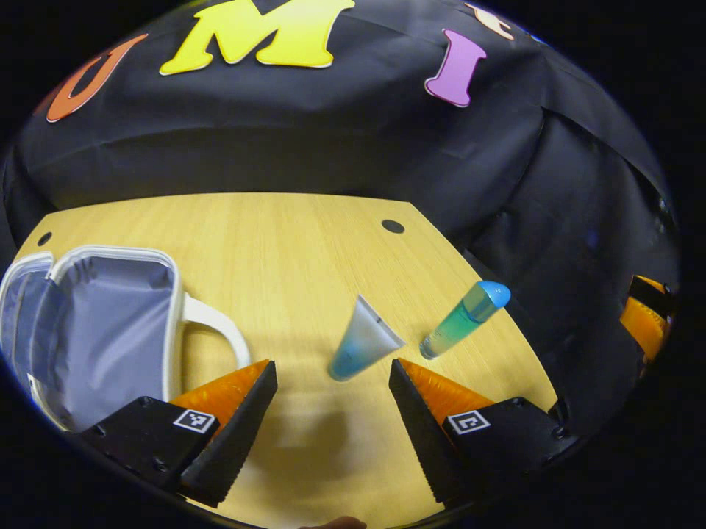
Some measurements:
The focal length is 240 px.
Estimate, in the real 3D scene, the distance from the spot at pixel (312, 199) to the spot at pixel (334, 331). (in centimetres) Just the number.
35.6
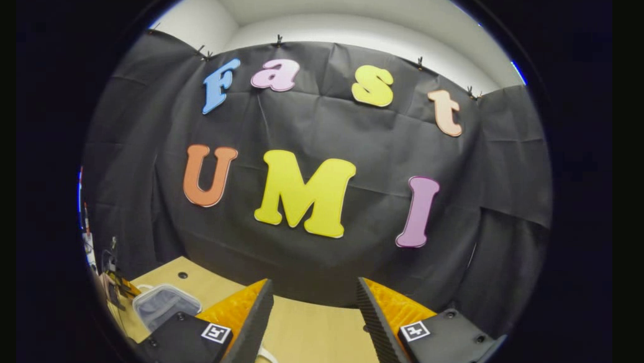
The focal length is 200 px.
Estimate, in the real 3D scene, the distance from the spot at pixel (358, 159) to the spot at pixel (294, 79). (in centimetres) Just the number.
54.8
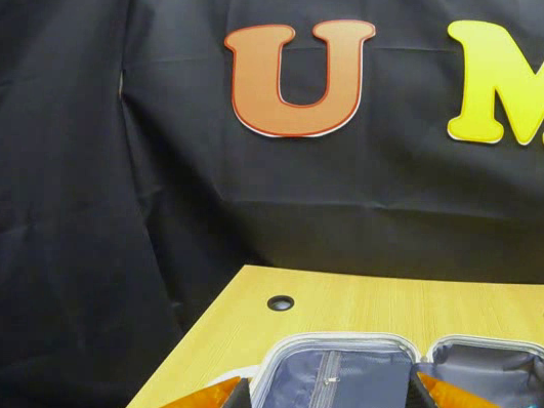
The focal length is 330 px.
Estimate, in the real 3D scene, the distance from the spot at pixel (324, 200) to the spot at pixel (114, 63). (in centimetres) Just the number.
61.4
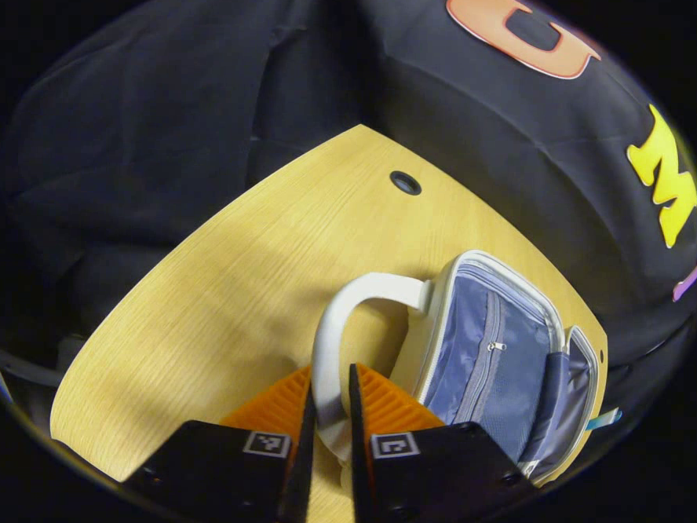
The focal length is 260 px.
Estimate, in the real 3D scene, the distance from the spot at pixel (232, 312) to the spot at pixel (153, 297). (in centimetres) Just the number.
5.4
